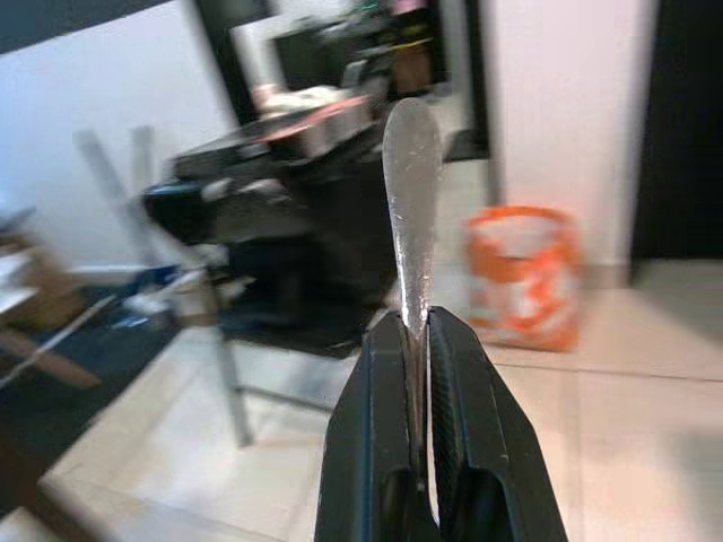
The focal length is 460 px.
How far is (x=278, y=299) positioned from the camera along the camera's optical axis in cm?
91.2

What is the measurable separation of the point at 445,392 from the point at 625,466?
1.00 meters

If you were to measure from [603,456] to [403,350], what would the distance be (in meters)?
0.99

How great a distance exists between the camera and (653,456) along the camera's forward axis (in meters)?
0.86

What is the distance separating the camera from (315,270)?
873 mm

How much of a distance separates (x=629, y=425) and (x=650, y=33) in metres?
0.79

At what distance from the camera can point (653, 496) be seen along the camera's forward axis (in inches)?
32.20

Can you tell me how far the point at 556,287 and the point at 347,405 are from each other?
109.0cm

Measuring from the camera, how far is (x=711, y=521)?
777 mm

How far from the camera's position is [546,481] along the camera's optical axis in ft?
0.21

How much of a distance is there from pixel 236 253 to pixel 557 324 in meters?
0.76

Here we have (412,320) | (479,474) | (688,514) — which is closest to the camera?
(479,474)

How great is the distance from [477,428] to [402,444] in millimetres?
11

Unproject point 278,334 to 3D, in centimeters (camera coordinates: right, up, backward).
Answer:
(-16.3, -13.6, -89.6)

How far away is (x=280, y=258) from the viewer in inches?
34.79

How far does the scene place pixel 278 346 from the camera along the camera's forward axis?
0.88 meters

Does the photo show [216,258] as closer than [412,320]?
No

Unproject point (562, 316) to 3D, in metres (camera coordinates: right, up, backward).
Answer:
(0.481, -0.121, -1.084)

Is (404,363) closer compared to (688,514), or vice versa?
(404,363)

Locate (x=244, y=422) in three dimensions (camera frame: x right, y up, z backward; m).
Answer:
(-0.307, -0.412, -1.189)

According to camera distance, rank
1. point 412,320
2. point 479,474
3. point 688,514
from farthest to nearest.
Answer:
point 688,514, point 412,320, point 479,474

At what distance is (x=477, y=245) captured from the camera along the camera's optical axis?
1119 mm

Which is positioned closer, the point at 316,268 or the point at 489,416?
the point at 489,416
